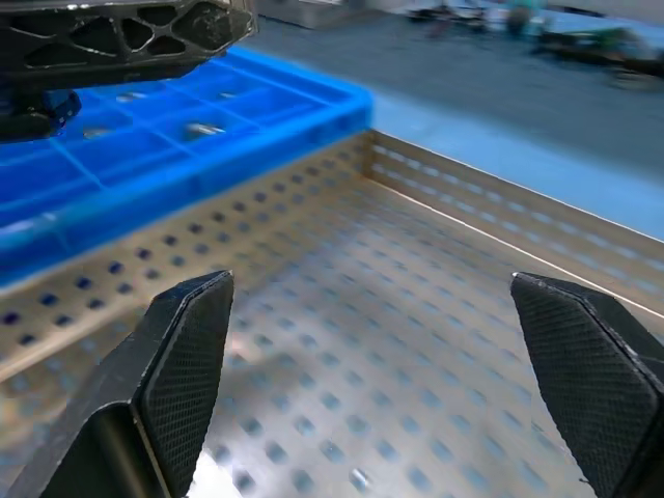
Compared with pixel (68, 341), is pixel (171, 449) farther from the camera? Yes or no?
No.

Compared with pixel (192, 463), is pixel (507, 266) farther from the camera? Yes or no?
Yes.

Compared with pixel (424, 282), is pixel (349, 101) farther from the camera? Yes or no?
Yes.

